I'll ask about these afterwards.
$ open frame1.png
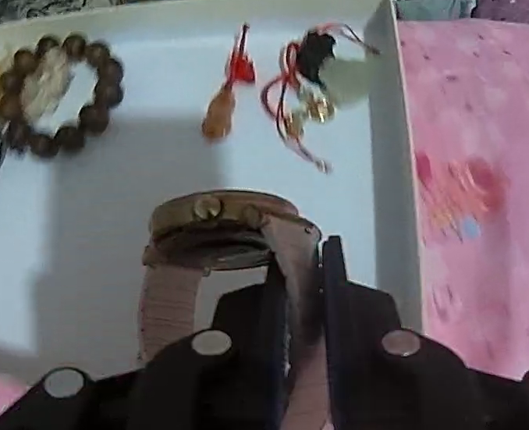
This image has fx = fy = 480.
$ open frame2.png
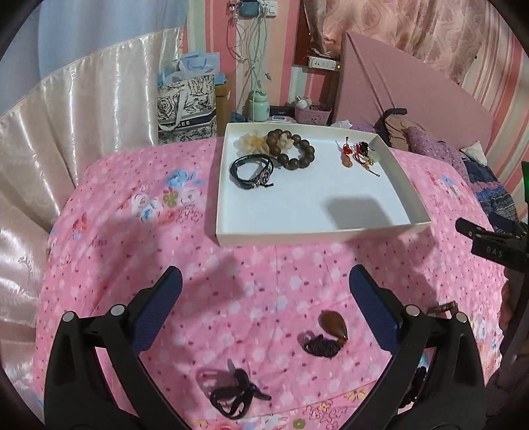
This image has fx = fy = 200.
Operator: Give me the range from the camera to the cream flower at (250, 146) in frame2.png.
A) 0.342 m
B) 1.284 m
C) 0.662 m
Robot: A)
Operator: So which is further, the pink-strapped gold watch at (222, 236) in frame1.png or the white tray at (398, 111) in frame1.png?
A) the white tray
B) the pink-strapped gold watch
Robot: A)
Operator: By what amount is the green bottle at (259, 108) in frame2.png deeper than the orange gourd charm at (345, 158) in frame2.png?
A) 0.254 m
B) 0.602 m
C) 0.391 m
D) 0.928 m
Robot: B)
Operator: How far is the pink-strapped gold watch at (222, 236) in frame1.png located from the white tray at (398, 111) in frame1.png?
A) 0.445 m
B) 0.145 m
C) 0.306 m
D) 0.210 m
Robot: B)
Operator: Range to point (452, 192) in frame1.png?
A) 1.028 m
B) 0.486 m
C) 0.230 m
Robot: C)
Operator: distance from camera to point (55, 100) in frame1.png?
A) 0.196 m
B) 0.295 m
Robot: B)
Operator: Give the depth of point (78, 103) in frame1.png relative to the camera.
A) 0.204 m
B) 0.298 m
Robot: B)
